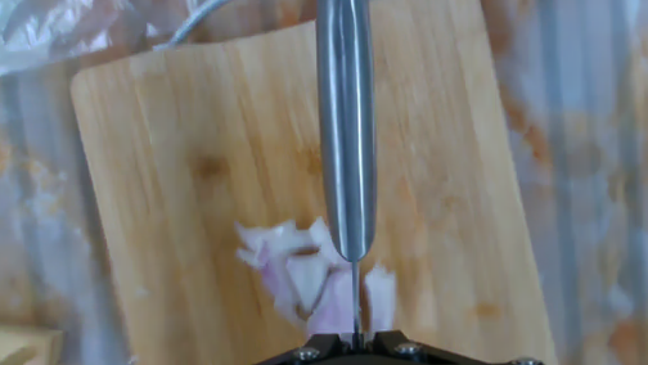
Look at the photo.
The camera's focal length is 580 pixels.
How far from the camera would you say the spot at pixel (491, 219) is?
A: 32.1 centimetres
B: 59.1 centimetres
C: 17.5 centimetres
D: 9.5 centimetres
A

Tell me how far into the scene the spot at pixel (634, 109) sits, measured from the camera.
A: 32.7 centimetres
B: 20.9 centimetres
A

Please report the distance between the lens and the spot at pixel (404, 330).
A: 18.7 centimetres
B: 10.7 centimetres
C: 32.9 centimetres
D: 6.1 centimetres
C

